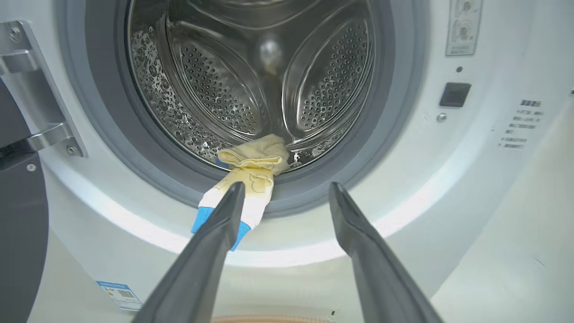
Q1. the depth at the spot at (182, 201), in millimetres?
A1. 277

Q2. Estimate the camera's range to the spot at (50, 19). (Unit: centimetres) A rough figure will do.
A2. 17

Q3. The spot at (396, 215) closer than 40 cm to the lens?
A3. yes

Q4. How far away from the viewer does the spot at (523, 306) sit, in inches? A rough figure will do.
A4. 18

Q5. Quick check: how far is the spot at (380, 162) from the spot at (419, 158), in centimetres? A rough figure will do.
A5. 4

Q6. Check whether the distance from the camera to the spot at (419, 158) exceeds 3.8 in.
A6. yes

